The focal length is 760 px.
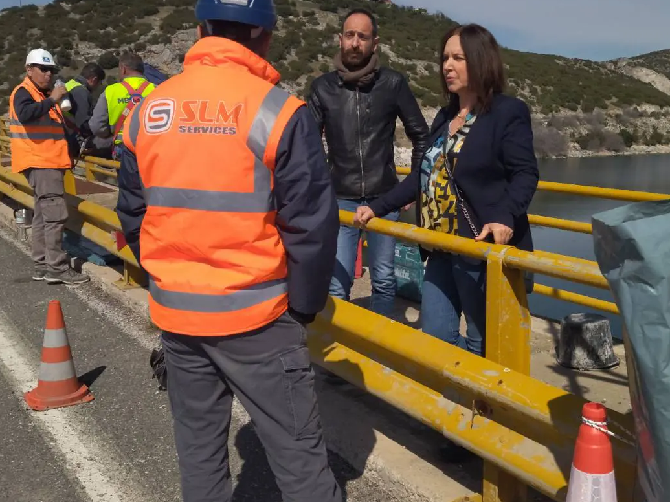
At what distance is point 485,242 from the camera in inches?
118

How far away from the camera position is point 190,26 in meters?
65.0

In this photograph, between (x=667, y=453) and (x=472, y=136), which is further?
(x=472, y=136)

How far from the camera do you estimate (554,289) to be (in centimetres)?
467

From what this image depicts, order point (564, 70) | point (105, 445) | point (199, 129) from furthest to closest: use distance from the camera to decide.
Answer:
point (564, 70) > point (105, 445) > point (199, 129)

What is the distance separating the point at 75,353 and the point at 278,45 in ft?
197

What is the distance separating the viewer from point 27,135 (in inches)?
298

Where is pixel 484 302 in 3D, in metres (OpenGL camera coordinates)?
(0.69, -0.24, -3.48)

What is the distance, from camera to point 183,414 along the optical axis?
105 inches

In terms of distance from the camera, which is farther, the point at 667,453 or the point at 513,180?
the point at 513,180

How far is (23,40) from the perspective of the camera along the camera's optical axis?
64.8 meters

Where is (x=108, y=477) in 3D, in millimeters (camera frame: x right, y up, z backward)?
(-1075, -1076, -3743)

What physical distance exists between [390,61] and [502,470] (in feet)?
192

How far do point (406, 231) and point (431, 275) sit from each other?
435 millimetres

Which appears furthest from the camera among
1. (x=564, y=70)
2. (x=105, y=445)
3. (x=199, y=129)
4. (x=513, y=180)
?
(x=564, y=70)

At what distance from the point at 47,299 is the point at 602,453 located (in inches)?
239

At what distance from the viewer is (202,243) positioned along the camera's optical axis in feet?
7.95

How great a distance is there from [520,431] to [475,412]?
219mm

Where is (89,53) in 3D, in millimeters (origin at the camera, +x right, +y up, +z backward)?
(-19042, 15372, -60083)

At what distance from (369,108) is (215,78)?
2272 millimetres

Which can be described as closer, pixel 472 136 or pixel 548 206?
pixel 472 136

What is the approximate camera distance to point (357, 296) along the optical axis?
6.64m

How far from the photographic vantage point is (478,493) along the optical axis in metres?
3.16
